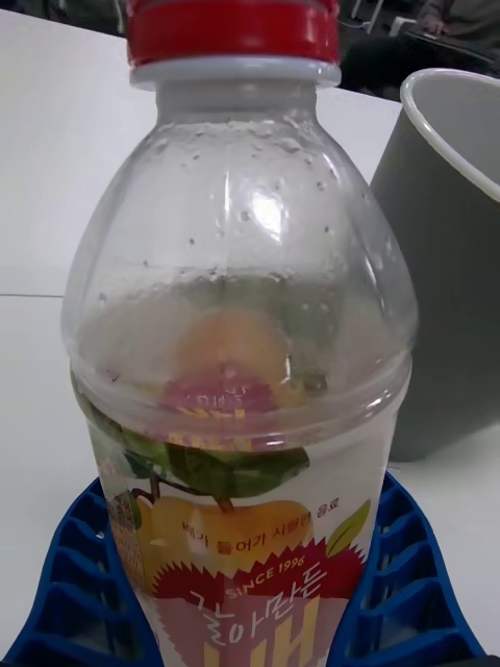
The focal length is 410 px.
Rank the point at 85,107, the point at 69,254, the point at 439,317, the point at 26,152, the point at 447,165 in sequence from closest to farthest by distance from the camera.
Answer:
the point at 447,165 → the point at 439,317 → the point at 69,254 → the point at 26,152 → the point at 85,107

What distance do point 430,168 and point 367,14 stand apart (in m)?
4.32

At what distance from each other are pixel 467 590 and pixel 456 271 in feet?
0.79

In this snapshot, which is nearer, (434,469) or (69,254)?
(434,469)

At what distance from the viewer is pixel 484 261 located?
181 mm

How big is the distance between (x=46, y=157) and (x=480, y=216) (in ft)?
1.51

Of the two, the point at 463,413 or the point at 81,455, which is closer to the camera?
the point at 463,413

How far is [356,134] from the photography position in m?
0.71

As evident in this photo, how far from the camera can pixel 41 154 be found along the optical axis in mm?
461

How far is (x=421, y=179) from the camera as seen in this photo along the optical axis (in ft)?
0.64

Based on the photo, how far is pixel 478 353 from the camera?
214mm

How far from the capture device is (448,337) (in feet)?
0.71

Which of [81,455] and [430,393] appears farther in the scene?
[81,455]

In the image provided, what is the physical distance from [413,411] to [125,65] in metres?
0.68

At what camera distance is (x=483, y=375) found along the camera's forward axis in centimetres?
22.4

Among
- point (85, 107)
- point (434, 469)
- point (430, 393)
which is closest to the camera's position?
point (430, 393)

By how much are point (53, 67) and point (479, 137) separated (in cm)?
58.6

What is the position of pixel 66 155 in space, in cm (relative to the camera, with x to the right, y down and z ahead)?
(-21.1, -20.8, 47.0)

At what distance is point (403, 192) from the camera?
8.28 inches

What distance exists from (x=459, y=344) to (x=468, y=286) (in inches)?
1.47

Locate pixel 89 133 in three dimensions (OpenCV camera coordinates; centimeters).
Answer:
(-19.9, -25.2, 50.8)

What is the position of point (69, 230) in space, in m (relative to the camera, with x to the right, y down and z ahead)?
(-0.177, -0.104, 0.404)

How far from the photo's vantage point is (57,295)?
0.35m
